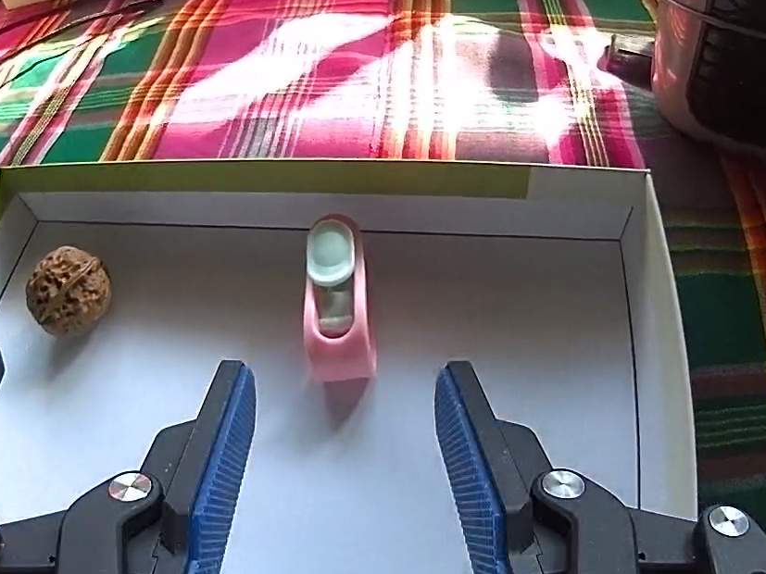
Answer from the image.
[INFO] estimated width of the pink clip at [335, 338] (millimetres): 18
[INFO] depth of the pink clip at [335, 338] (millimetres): 153
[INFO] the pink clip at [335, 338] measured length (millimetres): 50
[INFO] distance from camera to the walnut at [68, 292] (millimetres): 176
